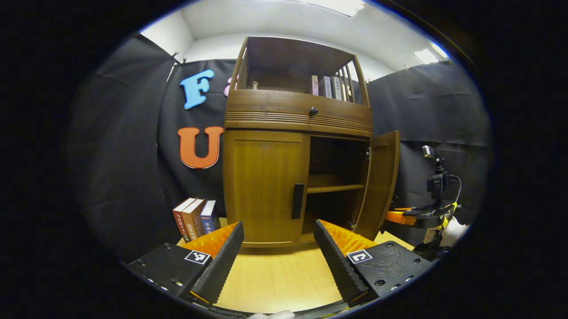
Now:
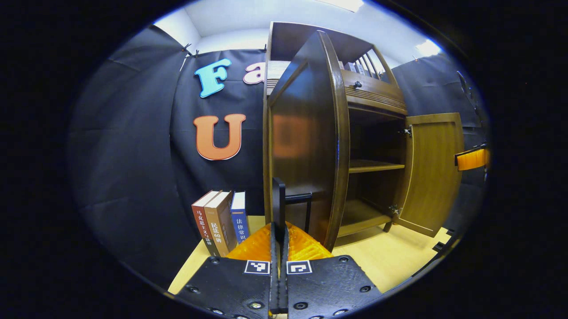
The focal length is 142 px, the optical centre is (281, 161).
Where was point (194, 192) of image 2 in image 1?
[178, 196]
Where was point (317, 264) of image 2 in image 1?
on the gripper
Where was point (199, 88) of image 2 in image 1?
[183, 99]
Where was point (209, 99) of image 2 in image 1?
[192, 110]
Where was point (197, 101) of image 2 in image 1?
[181, 112]
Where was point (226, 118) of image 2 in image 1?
[206, 130]
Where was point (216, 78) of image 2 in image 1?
[199, 90]
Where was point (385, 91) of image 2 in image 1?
[347, 114]
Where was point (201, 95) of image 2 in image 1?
[185, 106]
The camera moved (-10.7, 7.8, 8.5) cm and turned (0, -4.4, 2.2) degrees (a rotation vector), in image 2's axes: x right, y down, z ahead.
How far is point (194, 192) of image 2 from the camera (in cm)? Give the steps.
In image 1: (178, 196)
Lens distortion: too large to triangulate
Depth ≈ 75.1 cm
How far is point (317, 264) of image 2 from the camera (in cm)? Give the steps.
In image 1: it moves with the camera, so can't triangulate
Depth ≈ 5.8 cm
